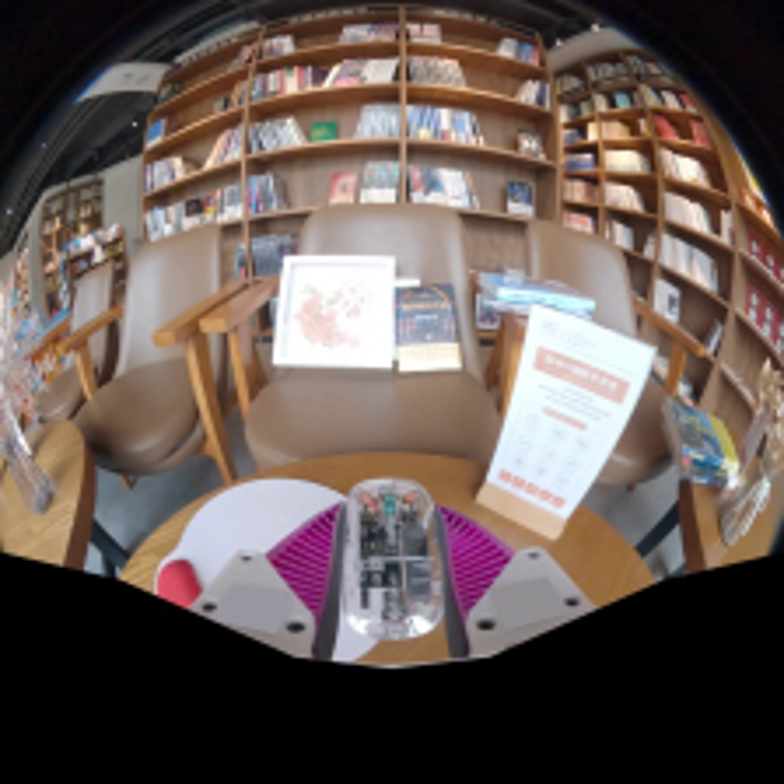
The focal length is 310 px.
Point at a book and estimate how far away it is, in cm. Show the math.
Pixel: (425, 316)
Edges: (428, 288), (428, 369)
Span in pixels = 369 - 288 = 81 px
Real span ≈ 20.7 cm
Depth = focal length × real span / span in pixels = 310 × 20.7 / 81 = 79.2 cm
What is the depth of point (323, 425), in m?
0.571
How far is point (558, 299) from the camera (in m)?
0.505
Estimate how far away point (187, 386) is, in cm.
68.0
